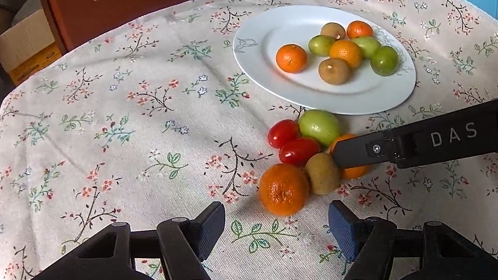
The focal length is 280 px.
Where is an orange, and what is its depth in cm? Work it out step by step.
Location: (283, 188)
Opposite edges: (258, 188), (310, 192)
Apparent size = sqrt((310 - 258)**2 + (192 - 188)**2) = 52 px
True size ~ 3.3 cm
Distance = focal length * true size / apparent size = 280 * 3.3 / 52 = 17.8 cm
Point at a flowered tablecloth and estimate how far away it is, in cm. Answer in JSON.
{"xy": [129, 121], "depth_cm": 22.1}
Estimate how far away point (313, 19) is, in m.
0.336
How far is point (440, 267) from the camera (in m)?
0.064
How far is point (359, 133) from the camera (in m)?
0.228
